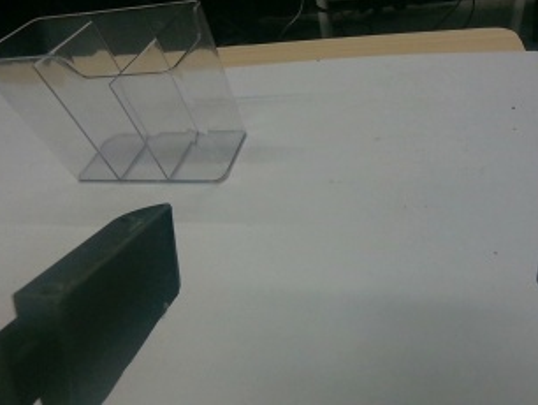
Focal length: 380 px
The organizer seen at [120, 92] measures 13.4 cm across.
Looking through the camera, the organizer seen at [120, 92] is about 22.8 cm away.
